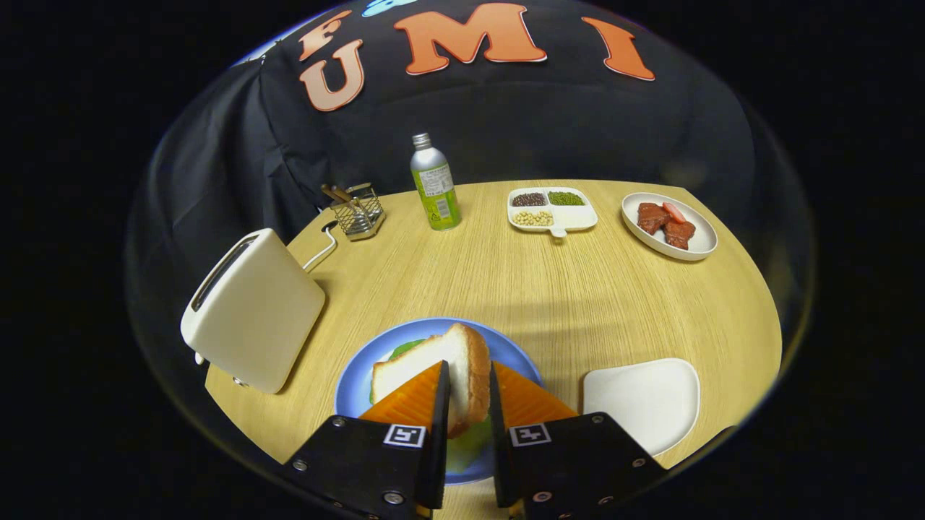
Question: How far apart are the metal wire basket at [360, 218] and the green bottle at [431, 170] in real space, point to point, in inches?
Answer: Somewhere around 8.2 in.

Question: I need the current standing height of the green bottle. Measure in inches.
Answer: It stands 7.7 in high.

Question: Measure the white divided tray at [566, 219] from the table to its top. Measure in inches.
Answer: It stands 0.8 in high.

